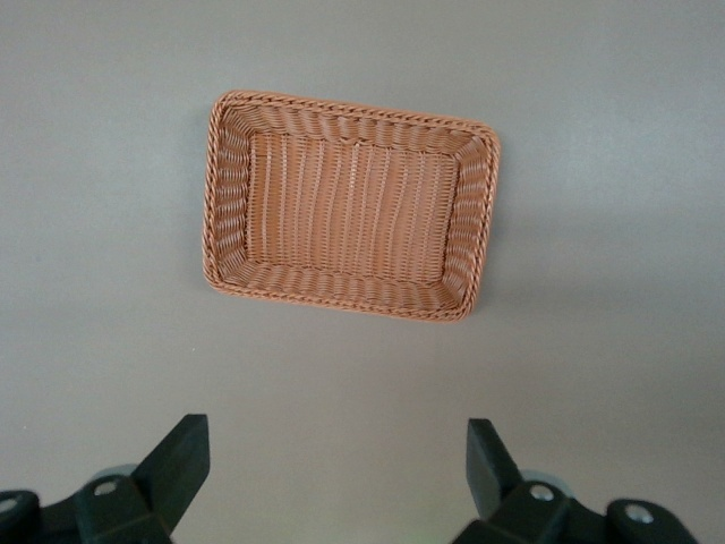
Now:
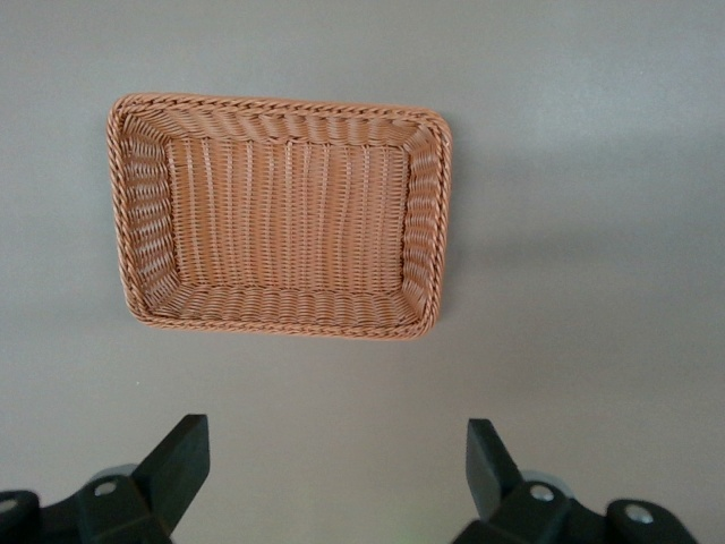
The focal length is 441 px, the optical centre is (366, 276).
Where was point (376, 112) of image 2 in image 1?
[438, 122]
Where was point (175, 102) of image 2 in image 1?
[269, 100]
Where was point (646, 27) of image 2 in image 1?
[668, 72]
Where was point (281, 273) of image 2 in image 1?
[336, 258]
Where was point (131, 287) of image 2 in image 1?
[209, 255]
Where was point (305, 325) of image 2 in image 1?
[357, 302]
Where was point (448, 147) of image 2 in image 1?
[497, 156]
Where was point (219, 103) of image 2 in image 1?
[306, 104]
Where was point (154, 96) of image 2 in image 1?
[253, 94]
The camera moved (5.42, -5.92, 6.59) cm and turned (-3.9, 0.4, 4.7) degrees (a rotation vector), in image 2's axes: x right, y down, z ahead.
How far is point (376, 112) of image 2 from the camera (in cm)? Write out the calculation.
In image 1: (438, 122)
Lens distortion: small
With the camera's turn undone = (438, 122) rotated by (3.9, -0.4, -4.7) degrees = (422, 82)
Disparity in x = 422 - 376 = 46 px
Pixels from centre = 422 - 366 = 56 px
Depth = (focal length · move right - pixels from centre · move ahead) / disparity = (441 · 5.42 - 56 · 6.59) / 46 = (2390.22 - 369.04) / 46 = 2021.18 / 46 = 43.9 cm
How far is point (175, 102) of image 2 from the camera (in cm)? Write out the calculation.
In image 1: (269, 100)
Lens distortion: small
With the camera's turn undone = (269, 100) rotated by (3.9, -0.4, -4.7) degrees = (247, 73)
Disparity in x = 247 - 175 = 72 px
Pixels from centre = 247 - 366 = -119 px
Depth = (focal length · move right - pixels from centre · move ahead) / disparity = (441 · 5.42 - (-119) · 6.59) / 72 = (2390.22 - (-784.21)) / 72 = 3174.43 / 72 = 44.1 cm
